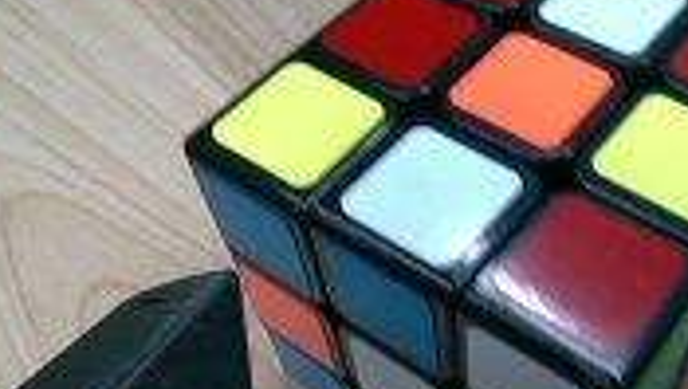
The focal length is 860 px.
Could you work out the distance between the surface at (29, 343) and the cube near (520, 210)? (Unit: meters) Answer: 0.101
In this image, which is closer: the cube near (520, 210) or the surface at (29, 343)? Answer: cube near (520, 210)
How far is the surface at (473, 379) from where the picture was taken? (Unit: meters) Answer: 0.089
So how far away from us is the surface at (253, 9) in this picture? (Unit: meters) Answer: 0.208
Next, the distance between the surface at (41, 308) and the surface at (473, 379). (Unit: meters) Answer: 0.096
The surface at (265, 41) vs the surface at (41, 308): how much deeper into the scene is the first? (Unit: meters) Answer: 0.040
